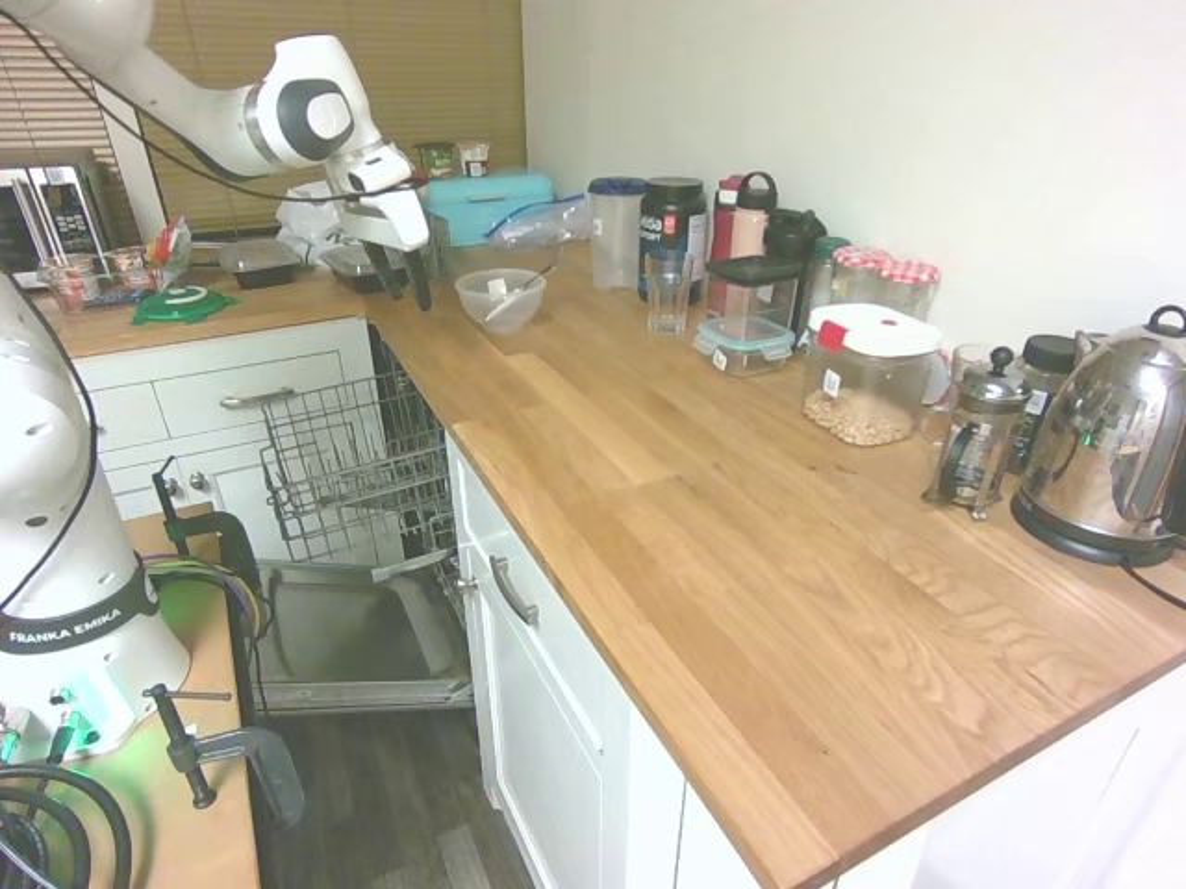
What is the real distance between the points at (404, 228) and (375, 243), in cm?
14.5
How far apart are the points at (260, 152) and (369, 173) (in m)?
0.121
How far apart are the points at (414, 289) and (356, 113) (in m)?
0.224
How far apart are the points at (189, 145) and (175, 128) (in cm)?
2.9
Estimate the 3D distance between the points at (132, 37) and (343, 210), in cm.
38.2
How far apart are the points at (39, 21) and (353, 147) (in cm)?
33.3
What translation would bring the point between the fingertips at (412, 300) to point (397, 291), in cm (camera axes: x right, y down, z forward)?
-2.8, -1.8, 2.3
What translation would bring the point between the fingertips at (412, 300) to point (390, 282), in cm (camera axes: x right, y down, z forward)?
-3.5, -2.9, 1.1
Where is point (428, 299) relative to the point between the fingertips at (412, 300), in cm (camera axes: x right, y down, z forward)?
3.3, 0.5, -3.9
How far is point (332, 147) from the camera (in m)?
0.828
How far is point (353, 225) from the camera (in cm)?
101.0
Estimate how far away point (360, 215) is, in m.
0.971
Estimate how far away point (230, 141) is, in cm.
81.1
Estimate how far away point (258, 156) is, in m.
0.817
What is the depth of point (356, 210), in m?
0.977
